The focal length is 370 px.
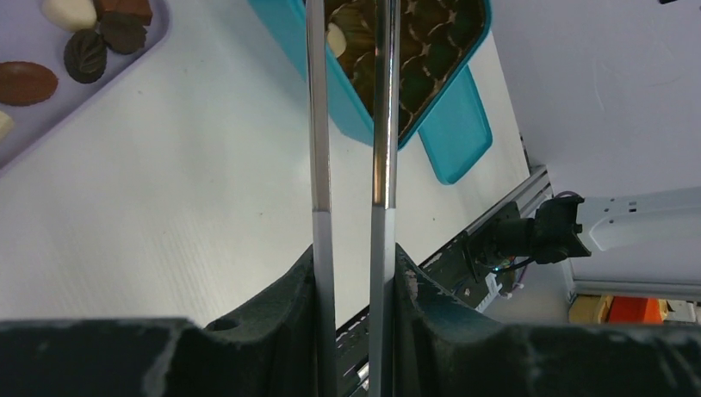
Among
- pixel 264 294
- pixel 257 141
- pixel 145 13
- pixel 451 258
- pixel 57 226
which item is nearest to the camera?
pixel 264 294

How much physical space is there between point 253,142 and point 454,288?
1.162ft

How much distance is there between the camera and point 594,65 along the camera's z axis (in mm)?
704

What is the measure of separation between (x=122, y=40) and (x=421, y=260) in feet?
1.30

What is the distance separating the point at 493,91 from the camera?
2.288ft

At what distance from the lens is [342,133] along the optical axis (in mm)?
392

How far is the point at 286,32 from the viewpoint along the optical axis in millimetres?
335

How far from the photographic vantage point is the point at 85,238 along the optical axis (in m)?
0.26

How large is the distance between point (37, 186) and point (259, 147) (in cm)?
16.6

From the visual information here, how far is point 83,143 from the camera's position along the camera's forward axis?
263 millimetres

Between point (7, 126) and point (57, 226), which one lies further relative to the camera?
point (57, 226)

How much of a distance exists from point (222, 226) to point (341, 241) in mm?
135

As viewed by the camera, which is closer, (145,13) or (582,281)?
(145,13)

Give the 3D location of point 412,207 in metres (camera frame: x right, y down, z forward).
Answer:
(0.084, 0.012, 0.497)

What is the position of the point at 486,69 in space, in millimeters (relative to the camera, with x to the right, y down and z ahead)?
(257, -243, 689)

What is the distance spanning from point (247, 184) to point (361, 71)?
160 mm

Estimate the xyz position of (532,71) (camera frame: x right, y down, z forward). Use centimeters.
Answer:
(39.2, -27.2, 78.3)

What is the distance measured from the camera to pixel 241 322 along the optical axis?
0.07m

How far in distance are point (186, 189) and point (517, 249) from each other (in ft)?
1.61

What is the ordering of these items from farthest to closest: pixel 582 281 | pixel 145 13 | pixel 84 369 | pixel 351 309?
pixel 582 281 > pixel 351 309 > pixel 145 13 > pixel 84 369

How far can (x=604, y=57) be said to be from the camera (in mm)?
689

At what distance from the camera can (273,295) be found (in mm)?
90

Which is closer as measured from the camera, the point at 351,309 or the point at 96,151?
the point at 96,151
